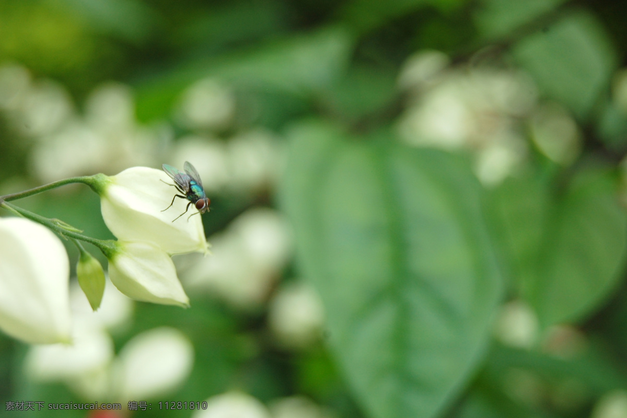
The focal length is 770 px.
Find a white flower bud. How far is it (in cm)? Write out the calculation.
Position in the image: (148, 211)
Edges: (103, 182), (206, 247)
Size in the image = sqrt((206 - 103)^2 + (247 - 182)^2) = 122 px
Physical size: about 1.8 cm
Depth = focal length * physical size / size in the image = 770 * 1.8 / 122 = 11.4 cm
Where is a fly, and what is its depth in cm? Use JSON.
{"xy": [187, 188], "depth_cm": 12.0}
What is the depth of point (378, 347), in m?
0.150
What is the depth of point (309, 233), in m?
0.166
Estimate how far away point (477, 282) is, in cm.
16.2
